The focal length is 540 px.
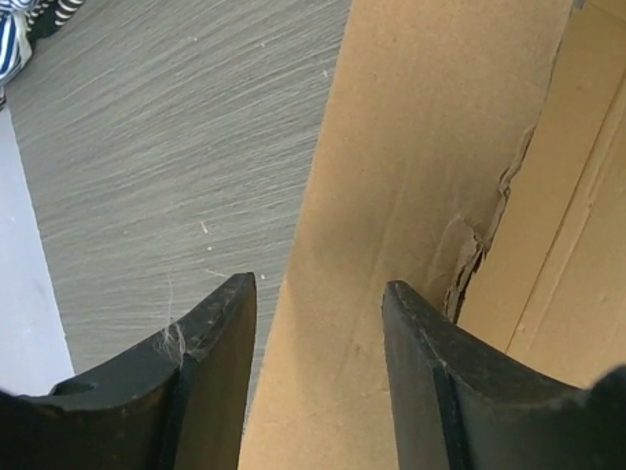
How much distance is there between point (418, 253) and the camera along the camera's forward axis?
14.1 centimetres

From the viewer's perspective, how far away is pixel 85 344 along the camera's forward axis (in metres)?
0.559

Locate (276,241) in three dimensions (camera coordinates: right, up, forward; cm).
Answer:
(-2.6, -0.4, 39.4)

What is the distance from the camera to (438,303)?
0.141 meters

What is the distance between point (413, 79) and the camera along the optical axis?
0.133 metres

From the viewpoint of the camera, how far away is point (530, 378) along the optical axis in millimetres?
79

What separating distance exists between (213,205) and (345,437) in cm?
28.7

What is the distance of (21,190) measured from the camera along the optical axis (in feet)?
1.899

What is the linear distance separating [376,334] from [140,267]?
37.6 cm

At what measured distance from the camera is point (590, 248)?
277 millimetres

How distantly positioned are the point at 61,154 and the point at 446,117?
0.485 meters

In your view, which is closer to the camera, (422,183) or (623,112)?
(422,183)

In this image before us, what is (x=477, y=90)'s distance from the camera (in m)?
0.125

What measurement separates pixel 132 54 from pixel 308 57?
17.7cm

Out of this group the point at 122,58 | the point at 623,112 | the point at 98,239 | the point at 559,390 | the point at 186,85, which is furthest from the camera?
the point at 98,239

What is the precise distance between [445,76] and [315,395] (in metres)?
0.100

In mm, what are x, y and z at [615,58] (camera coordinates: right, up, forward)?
(142, 83, 246)

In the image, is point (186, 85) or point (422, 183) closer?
point (422, 183)

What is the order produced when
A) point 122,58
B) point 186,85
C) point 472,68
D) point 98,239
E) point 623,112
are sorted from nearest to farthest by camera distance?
point 472,68 < point 623,112 < point 186,85 < point 122,58 < point 98,239

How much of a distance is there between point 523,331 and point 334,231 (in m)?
0.197

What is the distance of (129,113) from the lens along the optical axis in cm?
46.0

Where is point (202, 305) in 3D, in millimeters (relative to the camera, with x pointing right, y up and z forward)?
(-24, -15, 118)

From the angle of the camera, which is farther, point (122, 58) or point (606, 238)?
point (122, 58)
